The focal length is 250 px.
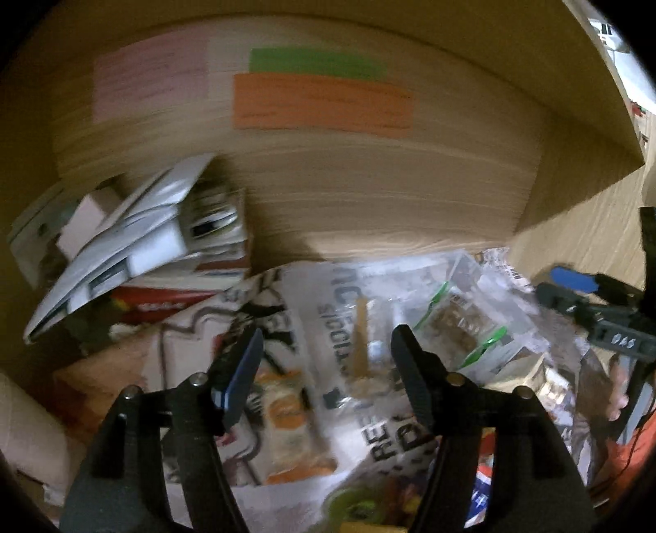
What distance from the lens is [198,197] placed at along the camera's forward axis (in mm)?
216

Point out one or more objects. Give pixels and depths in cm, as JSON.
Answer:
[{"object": "bin", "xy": [383, 198], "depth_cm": 32.4}, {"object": "orange snack bar", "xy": [293, 427], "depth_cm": 17.6}]

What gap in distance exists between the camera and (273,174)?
27.0cm

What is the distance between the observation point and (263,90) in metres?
0.21

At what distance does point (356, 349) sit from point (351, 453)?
102 millimetres

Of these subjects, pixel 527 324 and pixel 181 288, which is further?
pixel 527 324

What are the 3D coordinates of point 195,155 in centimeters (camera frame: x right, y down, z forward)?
(-14.5, -12.1, 23.1)

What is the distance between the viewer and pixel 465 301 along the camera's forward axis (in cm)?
26.7

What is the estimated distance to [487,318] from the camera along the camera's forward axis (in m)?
0.25

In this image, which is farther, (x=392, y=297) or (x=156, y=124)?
(x=392, y=297)

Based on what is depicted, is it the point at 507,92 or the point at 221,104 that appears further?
the point at 507,92

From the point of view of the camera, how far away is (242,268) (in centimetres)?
20.9

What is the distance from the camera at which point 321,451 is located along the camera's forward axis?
177 millimetres

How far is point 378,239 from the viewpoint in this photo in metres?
0.36

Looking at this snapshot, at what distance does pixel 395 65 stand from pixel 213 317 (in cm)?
32.1

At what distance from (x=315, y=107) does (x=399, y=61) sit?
114mm

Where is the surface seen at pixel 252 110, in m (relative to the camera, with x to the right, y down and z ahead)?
(-0.078, -0.161, 0.218)

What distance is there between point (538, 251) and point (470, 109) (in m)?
0.31
